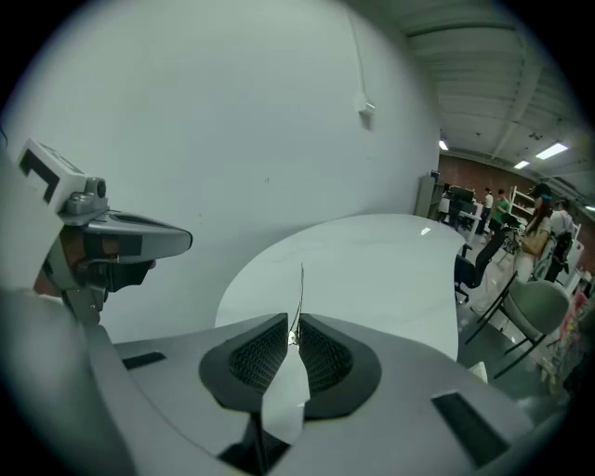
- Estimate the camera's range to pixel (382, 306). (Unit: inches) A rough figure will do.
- 10 inches.
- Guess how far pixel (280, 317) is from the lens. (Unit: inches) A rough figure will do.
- 4 inches.
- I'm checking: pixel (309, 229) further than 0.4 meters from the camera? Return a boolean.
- True
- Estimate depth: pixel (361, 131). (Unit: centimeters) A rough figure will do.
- 54 centimeters.
